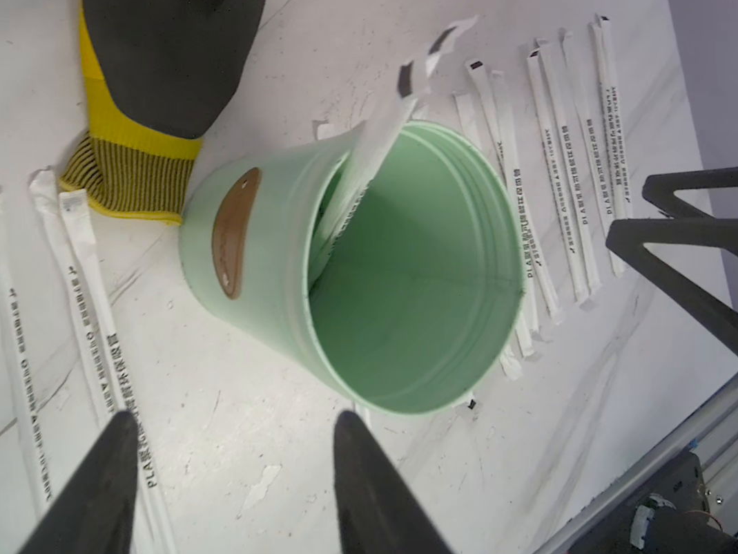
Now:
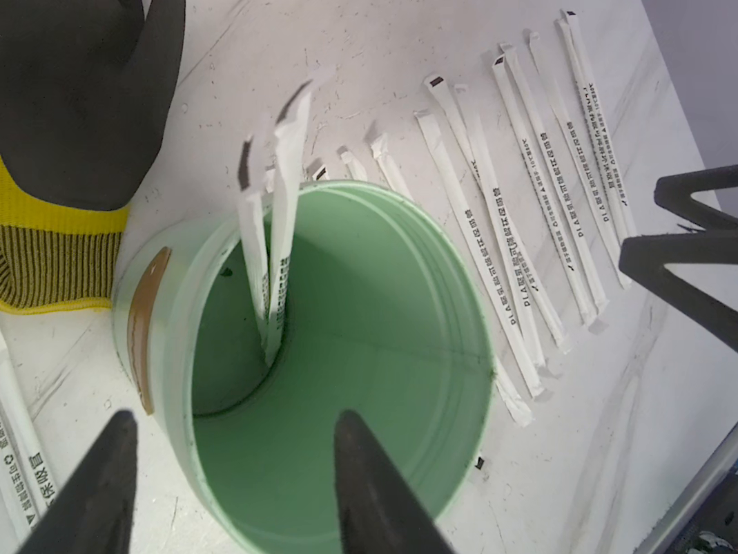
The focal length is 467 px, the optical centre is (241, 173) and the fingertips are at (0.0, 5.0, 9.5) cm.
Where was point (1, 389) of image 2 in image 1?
[89, 276]
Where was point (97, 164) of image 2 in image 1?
[182, 97]
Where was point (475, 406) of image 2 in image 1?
[504, 318]
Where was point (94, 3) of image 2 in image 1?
out of view
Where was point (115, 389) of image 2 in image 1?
[177, 294]
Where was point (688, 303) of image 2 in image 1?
[659, 276]
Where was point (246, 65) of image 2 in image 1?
[310, 26]
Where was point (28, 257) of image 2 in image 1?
[118, 169]
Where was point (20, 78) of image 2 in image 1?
[123, 11]
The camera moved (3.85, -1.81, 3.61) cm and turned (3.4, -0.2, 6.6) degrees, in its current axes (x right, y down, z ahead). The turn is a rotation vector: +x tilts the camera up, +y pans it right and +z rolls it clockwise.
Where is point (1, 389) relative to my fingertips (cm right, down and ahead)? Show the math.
Same point in image 1: (89, 276)
Lens distortion: small
Without the rotation = (89, 276) rotated by (-3.4, 0.2, -6.6) degrees = (103, 322)
Parallax in x = 103 - 1 = 102 px
Pixels from centre = 103 - 241 = -138 px
Depth = (focal length · move right - pixels from centre · move ahead) / parallax = (467 · 3.85 - (-138) · 3.61) / 102 = (1797.95 - (-498.18)) / 102 = 2296.13 / 102 = 22.5 cm
Right of the camera ≈ -11.6 cm
Down from the camera ≈ 9.8 cm
Offset = (right, down, depth) - fingertips = (-11.6, 9.8, 22.5) - (0.0, 5.0, 9.5) = (-11.6, 4.8, 13.0) cm
If I closed now, would that point be between the fingertips? no
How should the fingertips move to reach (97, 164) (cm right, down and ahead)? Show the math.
Same point in image 1: (182, 97)
Lens distortion: small
Without the rotation = (182, 97) rotated by (-3.4, 0.2, -6.6) degrees = (177, 132)
Parallax in x = 177 - 97 = 80 px
Pixels from centre = 177 - 241 = -64 px
Depth = (focal length · move right - pixels from centre · move ahead) / parallax = (467 · 3.85 - (-64) · 3.61) / 80 = (1797.95 - (-231.04)) / 80 = 2028.99 / 80 = 25.4 cm
Right of the camera = (x - centre x) · depth / focal length = (97 - 241) · 25.4 / 467 = -7.8 cm
Down from the camera = (y - centre y) · depth / focal length = (164 - 173) · 25.4 / 467 = -0.5 cm
Offset = (right, down, depth) - fingertips = (-7.8, -0.5, 25.4) - (0.0, 5.0, 9.5) = (-7.8, -5.5, 15.9) cm
If I closed now, would that point be between the fingertips? no
